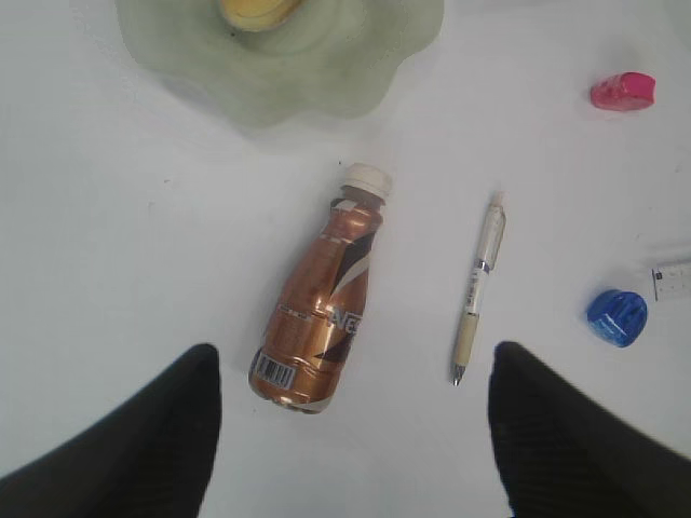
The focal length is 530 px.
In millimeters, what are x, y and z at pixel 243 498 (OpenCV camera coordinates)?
(-73, 182, 379)

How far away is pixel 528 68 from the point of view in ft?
1.353

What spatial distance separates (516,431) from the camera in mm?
103

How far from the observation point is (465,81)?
405mm

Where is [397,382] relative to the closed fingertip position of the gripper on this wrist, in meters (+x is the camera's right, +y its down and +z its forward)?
(0.036, 0.073, 0.275)

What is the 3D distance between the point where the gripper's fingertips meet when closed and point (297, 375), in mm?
217

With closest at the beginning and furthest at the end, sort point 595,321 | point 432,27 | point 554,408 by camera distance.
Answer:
1. point 554,408
2. point 432,27
3. point 595,321

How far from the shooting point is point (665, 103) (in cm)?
42.8

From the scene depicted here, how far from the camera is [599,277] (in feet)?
1.376

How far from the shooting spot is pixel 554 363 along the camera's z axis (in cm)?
41.4

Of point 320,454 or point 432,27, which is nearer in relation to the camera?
point 432,27

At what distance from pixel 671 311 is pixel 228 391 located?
35.0 centimetres

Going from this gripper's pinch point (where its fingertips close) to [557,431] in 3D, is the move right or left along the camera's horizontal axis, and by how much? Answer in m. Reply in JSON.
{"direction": "right", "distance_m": 0.032}

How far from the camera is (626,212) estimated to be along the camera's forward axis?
1.388ft

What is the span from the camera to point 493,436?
0.117 metres

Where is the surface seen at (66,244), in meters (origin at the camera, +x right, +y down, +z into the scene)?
(-0.190, 0.002, 0.363)

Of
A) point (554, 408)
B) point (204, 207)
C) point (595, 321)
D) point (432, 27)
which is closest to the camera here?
point (554, 408)

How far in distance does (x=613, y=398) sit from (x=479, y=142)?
0.743 feet

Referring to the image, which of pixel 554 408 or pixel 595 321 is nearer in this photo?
pixel 554 408

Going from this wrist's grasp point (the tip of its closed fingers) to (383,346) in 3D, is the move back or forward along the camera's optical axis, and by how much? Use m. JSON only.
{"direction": "forward", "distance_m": 0.274}

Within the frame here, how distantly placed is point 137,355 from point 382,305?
0.176 m

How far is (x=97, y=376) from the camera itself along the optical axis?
14.39 inches

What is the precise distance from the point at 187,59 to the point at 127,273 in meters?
0.152

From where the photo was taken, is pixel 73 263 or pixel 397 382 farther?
pixel 397 382

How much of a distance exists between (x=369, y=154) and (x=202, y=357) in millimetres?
302

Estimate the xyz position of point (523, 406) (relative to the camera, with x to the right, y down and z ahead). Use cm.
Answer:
(3.3, 3.1, 10.0)

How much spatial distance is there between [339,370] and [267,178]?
0.475 feet
